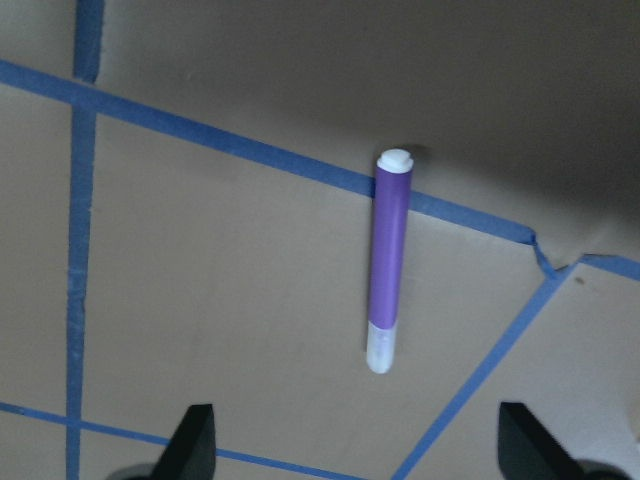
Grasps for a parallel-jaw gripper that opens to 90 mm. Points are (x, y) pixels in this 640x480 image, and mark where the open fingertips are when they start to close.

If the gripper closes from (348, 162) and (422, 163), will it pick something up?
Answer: No

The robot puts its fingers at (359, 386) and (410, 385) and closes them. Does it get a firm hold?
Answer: No

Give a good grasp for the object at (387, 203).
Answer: [[350, 277], [420, 277]]

